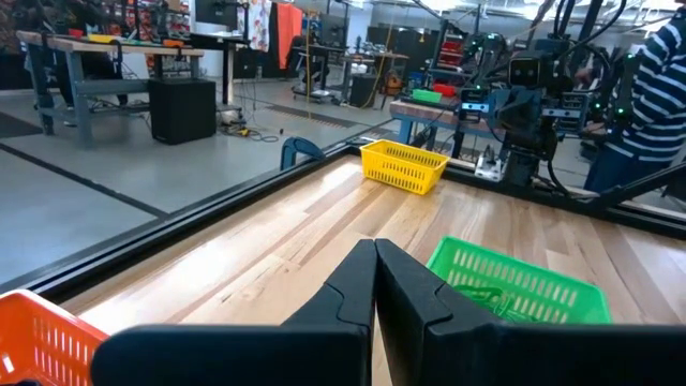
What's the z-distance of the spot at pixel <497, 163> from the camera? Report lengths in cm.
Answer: 81.5
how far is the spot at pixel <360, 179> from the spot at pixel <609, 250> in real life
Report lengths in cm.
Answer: 41.6
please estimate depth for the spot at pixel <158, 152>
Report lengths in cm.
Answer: 314.2
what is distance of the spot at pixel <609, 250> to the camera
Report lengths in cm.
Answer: 52.4
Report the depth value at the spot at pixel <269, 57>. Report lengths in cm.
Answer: 553.6
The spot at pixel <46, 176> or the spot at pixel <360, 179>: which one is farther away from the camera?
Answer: spot at pixel <46, 176>
